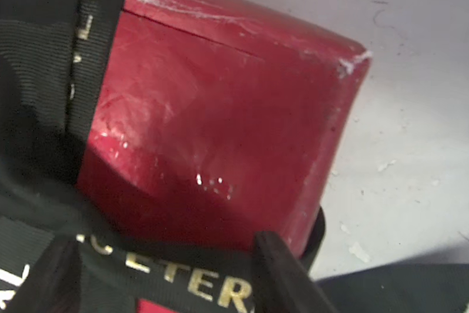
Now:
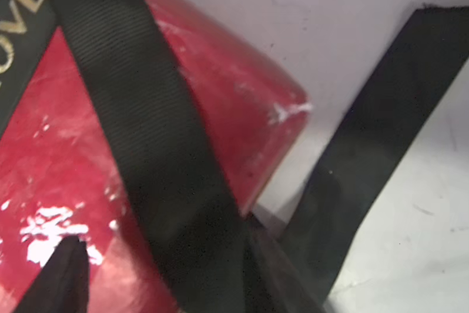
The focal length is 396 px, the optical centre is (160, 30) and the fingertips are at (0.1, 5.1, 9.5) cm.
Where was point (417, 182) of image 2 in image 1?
[467, 213]
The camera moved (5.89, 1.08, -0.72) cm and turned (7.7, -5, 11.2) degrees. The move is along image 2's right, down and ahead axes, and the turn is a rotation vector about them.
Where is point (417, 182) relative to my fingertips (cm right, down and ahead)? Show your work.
Match in image 1: (467, 213)
Lens distortion: small
Without the rotation = (467, 213) rotated by (-7.7, 5, -11.2) degrees = (592, 222)
Disparity in x = 592 − 417 = 175 px
Pixels from centre = 592 − 160 = 432 px
Depth = (focal length × move right − pixels from centre × move ahead) / disparity = (396 × 5.89 − 432 × (-0.72)) / 175 = (2332.44 − (-311.04)) / 175 = 2643.48 / 175 = 15.1 cm
Right of the camera ≈ 9.8 cm
Down from the camera ≈ 5.4 cm
From the fingertips = (right, down, depth) − fingertips = (9.8, 5.4, 15.1) − (0.1, 5.1, 9.5) = (9.7, 0.3, 5.6) cm
Would closing now pinch that exact spot? no
